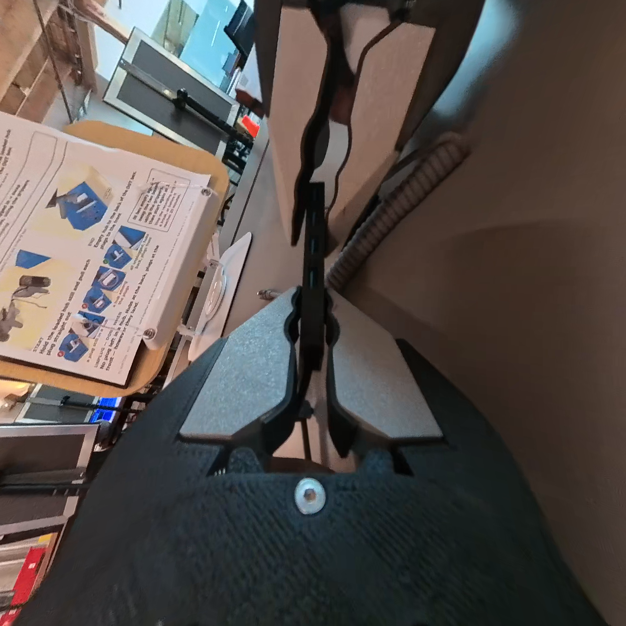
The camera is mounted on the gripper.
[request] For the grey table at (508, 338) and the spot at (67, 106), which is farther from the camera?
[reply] spot at (67, 106)
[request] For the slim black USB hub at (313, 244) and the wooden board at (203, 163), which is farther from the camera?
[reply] wooden board
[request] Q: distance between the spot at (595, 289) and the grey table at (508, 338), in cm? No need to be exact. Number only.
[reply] 3
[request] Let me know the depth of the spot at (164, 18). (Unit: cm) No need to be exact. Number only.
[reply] 497
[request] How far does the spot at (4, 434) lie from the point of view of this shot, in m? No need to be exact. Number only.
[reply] 0.55
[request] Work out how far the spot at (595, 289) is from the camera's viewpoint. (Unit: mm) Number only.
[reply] 87
